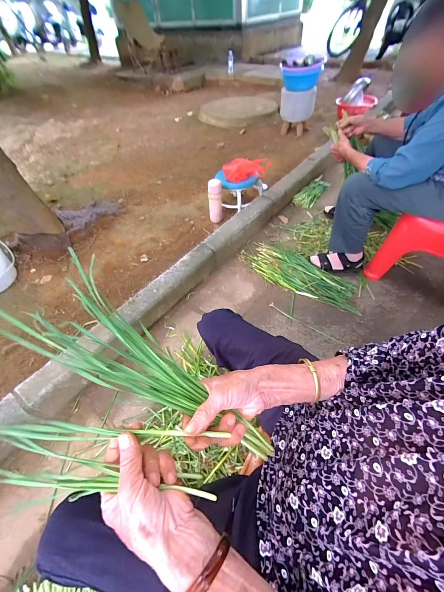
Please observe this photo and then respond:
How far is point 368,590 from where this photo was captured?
0.566 feet

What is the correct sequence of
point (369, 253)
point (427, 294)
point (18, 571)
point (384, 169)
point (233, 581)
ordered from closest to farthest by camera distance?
point (233, 581), point (18, 571), point (384, 169), point (427, 294), point (369, 253)

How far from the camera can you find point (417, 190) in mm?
822

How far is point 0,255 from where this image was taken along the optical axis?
3.759 feet

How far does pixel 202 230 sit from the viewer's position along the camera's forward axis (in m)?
1.477

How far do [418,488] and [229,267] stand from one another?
3.733ft

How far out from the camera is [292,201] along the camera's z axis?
164.9 centimetres

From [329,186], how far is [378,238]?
27.47 inches

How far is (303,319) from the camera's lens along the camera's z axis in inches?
39.90

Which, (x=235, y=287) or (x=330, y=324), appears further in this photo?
(x=235, y=287)

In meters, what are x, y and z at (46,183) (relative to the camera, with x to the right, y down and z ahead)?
(-1.450, -0.929, 2.050)

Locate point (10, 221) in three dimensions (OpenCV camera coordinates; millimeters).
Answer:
(-1029, -363, 1210)

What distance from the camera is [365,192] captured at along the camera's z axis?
865mm

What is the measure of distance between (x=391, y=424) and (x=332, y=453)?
0.081 metres

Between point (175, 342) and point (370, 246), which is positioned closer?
point (175, 342)

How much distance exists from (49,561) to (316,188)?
2.014m

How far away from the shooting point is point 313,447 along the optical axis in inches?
11.50

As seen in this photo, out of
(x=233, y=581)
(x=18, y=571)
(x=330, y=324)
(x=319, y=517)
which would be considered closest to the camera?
(x=233, y=581)

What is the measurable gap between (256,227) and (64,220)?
43.56 inches

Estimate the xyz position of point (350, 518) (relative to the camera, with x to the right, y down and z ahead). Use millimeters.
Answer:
(111, 194, 216)

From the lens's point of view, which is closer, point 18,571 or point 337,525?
point 337,525

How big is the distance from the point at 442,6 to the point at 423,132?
0.332m

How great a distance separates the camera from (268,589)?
0.205m
